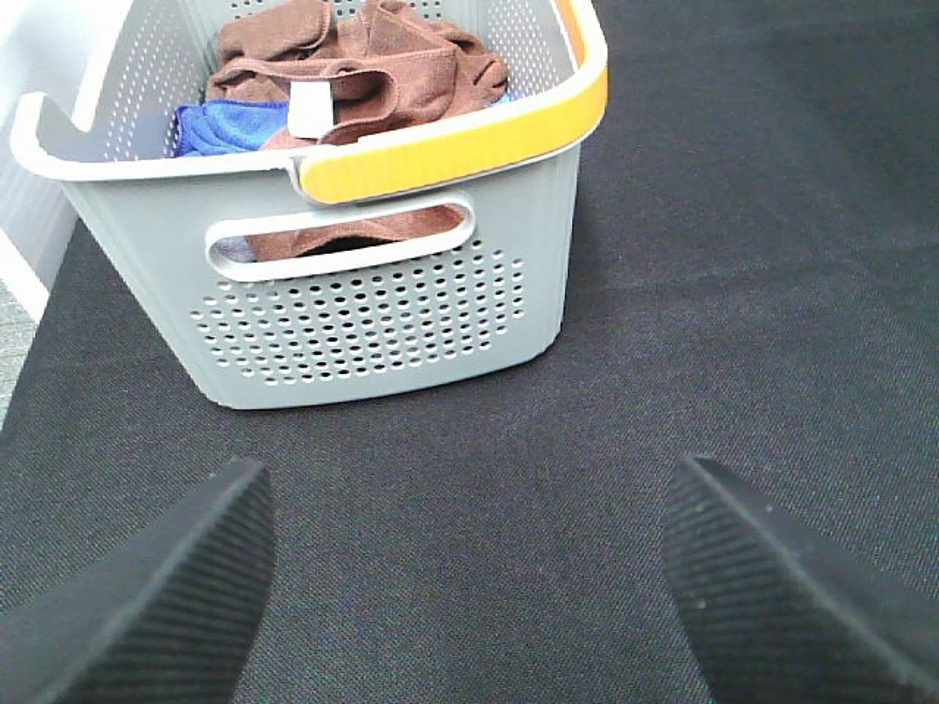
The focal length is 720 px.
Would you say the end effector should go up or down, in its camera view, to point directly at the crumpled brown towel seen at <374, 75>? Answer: up
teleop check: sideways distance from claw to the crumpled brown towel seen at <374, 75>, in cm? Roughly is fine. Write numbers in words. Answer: left five centimetres
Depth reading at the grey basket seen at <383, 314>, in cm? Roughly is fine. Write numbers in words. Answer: thirty-eight centimetres
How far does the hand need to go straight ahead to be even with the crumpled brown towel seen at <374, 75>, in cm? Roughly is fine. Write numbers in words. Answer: thirty-nine centimetres
